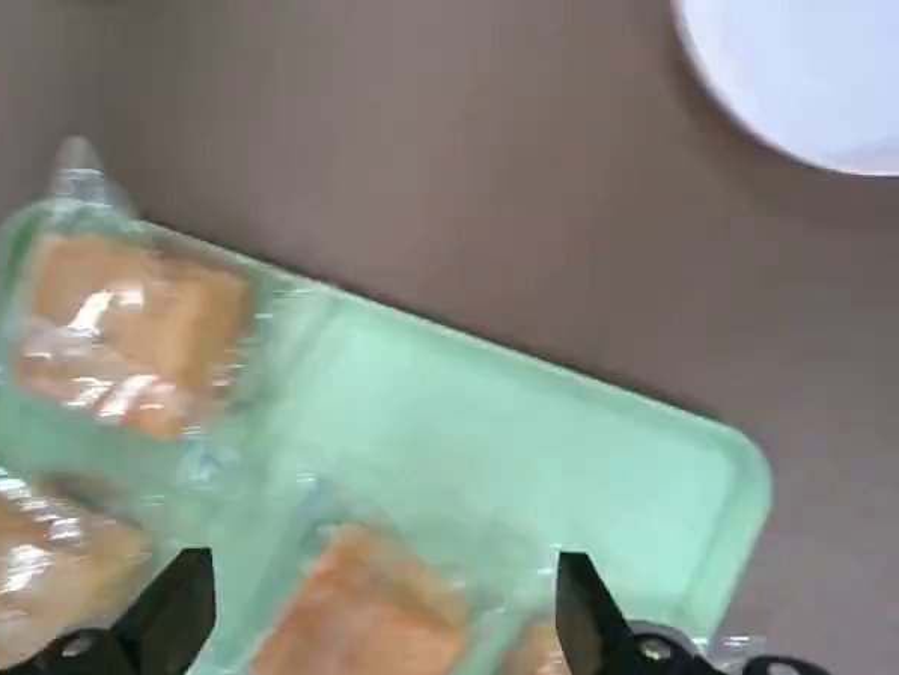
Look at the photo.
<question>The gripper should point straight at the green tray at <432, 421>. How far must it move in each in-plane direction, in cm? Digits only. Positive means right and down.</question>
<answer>1.2, -1.0</answer>
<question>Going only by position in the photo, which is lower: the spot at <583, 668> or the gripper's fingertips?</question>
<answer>the spot at <583, 668></answer>
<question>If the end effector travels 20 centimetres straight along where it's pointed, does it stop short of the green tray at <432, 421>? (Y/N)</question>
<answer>N</answer>
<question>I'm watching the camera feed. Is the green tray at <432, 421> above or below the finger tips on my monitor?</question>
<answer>above</answer>
